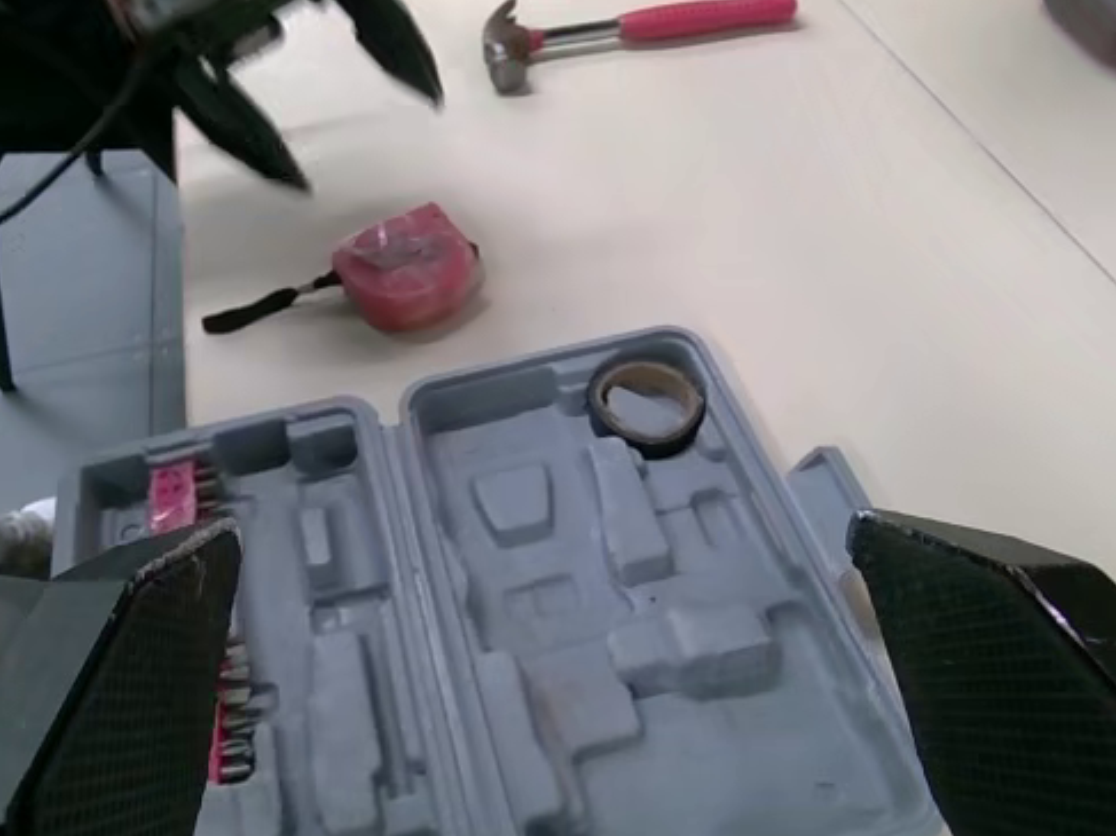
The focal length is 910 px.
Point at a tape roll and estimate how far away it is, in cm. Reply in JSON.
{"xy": [645, 379], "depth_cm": 34.5}
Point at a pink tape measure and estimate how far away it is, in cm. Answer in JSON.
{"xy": [406, 271], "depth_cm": 38.6}
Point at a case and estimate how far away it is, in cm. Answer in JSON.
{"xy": [564, 665], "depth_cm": 28.1}
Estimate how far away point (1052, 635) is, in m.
0.068
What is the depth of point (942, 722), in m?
0.085
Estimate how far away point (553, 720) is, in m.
0.270
